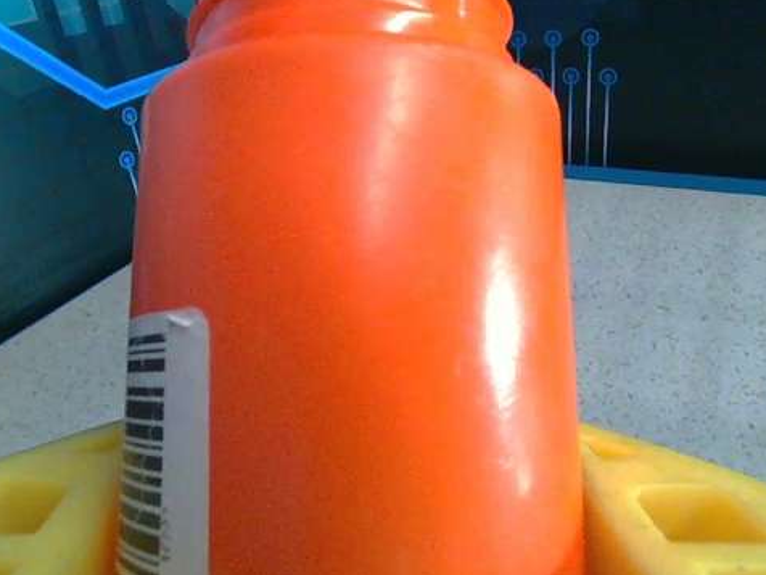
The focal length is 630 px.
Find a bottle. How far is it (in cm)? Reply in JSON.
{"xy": [350, 305], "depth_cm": 5.2}
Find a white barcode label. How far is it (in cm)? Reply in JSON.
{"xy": [163, 501], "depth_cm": 5.3}
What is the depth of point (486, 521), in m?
0.05
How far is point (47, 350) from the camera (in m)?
0.49
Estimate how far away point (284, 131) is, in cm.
5.5
